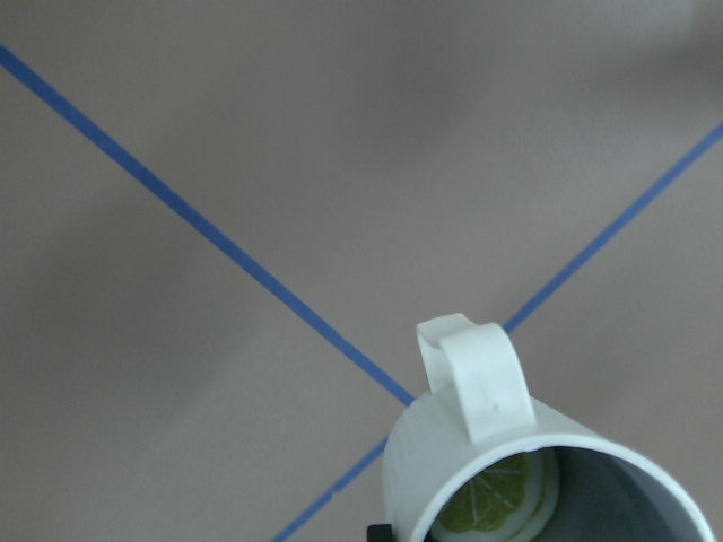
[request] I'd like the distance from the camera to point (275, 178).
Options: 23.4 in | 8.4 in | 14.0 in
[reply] 14.0 in
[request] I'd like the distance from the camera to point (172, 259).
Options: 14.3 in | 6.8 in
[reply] 14.3 in
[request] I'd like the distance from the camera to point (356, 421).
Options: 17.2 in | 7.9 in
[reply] 17.2 in
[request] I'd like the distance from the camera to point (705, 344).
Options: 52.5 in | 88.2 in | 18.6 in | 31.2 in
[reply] 18.6 in
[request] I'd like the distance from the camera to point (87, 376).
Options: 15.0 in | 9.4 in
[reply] 15.0 in
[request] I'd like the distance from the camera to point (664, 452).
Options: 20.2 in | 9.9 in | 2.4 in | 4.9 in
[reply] 20.2 in
